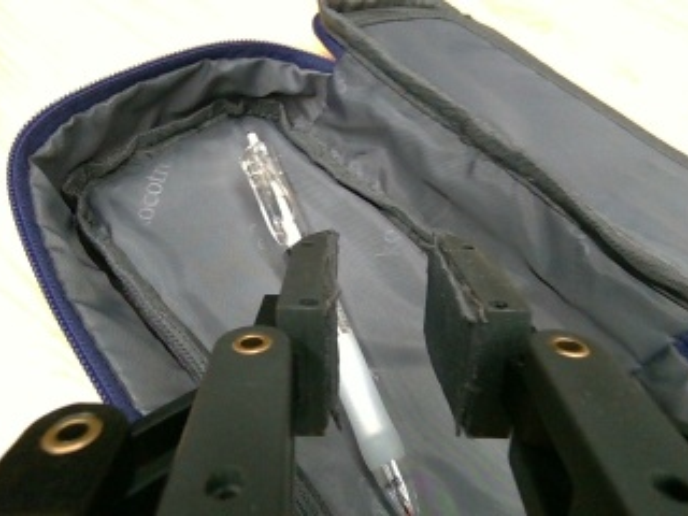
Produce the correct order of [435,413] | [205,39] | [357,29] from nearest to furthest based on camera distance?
[435,413], [357,29], [205,39]

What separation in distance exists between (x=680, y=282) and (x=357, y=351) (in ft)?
0.307

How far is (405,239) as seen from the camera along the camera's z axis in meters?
0.171

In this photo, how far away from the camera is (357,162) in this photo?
0.617 feet

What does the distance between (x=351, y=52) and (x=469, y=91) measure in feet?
0.160

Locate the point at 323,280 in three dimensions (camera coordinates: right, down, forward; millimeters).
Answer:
(-4, 4, 84)

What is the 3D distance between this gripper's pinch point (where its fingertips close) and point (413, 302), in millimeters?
50

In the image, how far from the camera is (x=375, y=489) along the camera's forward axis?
0.132 meters

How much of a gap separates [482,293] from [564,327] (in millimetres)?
90

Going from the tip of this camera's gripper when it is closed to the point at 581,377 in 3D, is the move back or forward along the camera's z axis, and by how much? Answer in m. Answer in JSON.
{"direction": "back", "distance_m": 0.049}

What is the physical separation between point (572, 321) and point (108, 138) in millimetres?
173

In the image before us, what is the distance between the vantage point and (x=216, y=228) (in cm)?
17.0

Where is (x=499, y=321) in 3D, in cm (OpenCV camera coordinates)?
(2.5, 1.0, 7.4)

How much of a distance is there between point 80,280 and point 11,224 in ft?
0.239

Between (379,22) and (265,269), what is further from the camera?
(379,22)

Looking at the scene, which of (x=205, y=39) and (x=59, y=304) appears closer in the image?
(x=59, y=304)

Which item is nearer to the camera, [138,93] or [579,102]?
[138,93]

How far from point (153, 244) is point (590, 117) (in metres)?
0.175

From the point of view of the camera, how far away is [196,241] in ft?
0.546

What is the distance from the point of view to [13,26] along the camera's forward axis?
231mm

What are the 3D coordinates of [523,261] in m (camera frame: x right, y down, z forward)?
(0.061, 0.001, 0.158)

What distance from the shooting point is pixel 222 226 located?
0.559ft

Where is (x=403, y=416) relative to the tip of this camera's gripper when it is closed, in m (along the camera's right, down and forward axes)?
(0.009, 0.041, 0.028)

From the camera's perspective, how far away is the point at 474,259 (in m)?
0.092

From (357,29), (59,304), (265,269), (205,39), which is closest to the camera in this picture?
(59,304)

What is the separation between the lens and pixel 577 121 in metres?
0.182

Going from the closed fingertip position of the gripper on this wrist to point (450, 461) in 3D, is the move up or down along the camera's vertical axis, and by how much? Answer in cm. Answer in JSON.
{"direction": "down", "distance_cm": 5.2}
